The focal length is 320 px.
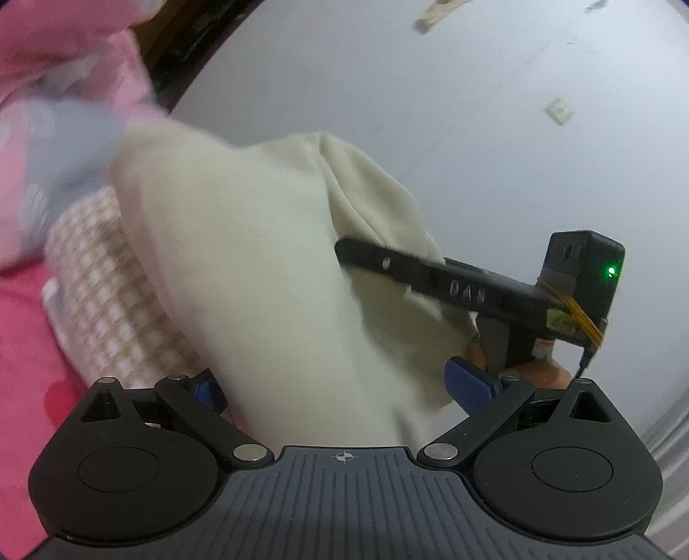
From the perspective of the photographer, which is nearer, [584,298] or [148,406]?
[148,406]

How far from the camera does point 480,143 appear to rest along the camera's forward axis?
962 mm

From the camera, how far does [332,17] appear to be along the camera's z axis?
1.072m

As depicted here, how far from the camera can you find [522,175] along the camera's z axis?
92.7 cm

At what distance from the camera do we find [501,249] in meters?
0.983

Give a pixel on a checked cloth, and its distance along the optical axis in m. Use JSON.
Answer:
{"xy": [107, 276], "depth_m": 0.137}

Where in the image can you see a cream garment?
(267,276)

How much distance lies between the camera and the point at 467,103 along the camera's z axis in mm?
954

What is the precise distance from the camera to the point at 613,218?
0.823m

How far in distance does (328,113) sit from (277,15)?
71.7 centimetres

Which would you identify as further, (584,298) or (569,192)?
(569,192)

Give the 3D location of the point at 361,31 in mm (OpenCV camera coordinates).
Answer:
(63, -1038, 1040)

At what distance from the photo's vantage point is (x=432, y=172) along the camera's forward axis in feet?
3.383

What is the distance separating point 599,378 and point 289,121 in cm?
157.3

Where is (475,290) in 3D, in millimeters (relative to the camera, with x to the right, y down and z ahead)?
(73, 5, 172)

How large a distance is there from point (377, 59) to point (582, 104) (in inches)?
31.82

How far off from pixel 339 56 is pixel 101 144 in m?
1.151

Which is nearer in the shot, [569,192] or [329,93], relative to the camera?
[569,192]

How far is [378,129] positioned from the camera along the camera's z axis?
1076 mm
